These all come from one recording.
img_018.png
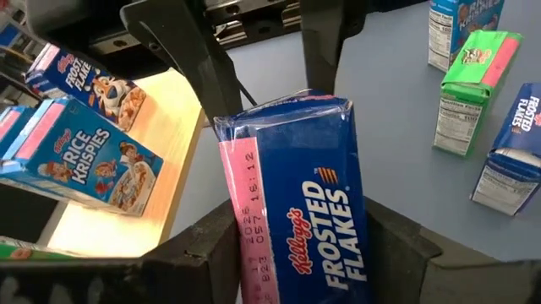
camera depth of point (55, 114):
23.2 centimetres
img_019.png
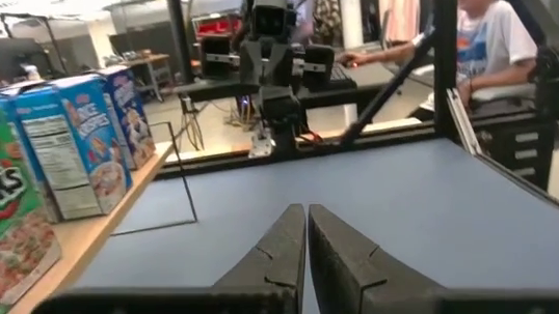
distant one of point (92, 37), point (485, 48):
point (92, 37)
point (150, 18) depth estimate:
491.9 centimetres
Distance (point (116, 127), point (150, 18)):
524.6 centimetres
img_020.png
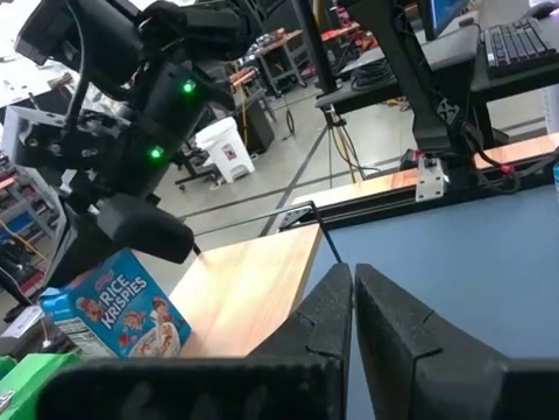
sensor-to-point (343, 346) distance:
6.1 centimetres
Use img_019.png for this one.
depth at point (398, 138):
75.8 centimetres
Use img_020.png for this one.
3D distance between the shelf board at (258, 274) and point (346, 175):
265.3 centimetres
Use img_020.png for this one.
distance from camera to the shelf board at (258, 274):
44.3 centimetres
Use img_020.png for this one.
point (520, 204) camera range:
54.9 centimetres
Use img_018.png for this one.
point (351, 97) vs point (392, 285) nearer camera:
point (392, 285)
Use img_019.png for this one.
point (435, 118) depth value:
75.2 centimetres
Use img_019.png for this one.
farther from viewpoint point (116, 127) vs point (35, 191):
point (116, 127)
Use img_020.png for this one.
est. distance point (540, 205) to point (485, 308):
21.4 centimetres
